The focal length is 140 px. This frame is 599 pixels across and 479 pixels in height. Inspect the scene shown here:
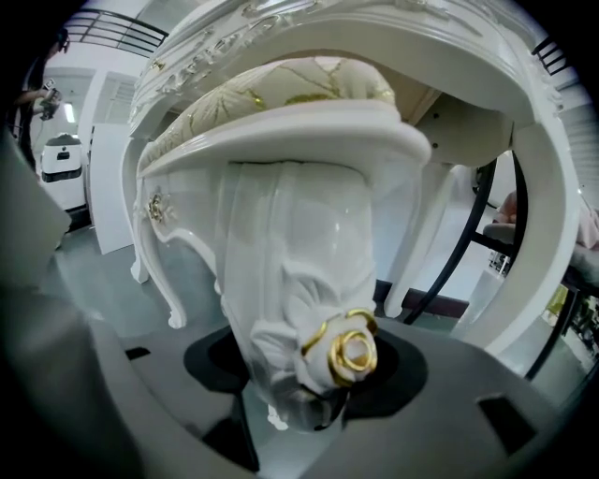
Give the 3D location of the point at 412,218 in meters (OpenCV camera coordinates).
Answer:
(0.377, -0.084, 0.410)

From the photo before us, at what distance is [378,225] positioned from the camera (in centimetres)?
46.4

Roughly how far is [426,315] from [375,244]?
0.39 m

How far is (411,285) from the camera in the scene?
468mm

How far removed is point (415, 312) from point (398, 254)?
0.24 metres

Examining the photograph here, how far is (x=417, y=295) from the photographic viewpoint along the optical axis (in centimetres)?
46.5

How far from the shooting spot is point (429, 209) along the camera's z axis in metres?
0.33

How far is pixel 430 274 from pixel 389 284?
16.8cm

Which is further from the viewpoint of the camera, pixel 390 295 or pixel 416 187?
pixel 390 295

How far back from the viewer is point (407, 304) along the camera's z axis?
483mm

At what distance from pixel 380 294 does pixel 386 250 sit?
19.0cm

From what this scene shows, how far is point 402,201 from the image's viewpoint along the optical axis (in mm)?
416

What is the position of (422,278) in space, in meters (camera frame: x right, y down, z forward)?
(0.469, 0.138, 0.445)

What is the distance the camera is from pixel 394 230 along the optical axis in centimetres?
45.5

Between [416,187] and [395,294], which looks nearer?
[416,187]

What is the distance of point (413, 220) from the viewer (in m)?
0.40

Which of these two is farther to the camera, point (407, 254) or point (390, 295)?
point (390, 295)

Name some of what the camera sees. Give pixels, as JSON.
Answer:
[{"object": "carved leg", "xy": [299, 281]}]
